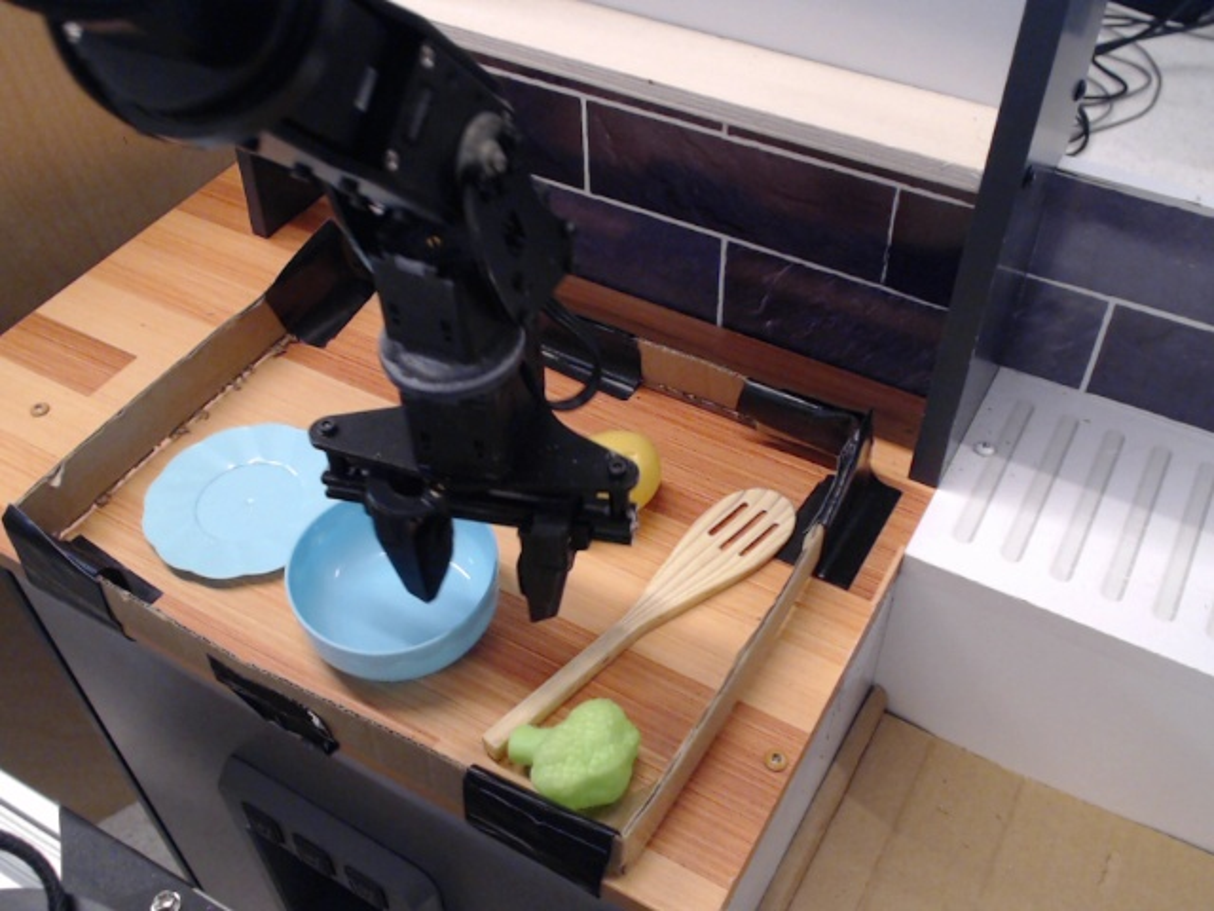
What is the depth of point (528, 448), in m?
0.35
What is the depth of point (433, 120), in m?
0.24
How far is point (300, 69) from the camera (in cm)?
18.5
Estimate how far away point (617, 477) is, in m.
0.34
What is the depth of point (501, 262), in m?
0.28
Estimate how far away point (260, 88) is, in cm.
18.6
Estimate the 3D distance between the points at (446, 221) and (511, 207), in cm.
2.2
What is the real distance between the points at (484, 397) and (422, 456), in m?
0.04
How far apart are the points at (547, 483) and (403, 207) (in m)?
0.11
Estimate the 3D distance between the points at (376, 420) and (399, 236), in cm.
8.3
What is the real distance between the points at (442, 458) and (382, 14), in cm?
14.0
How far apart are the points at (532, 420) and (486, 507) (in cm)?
3.1
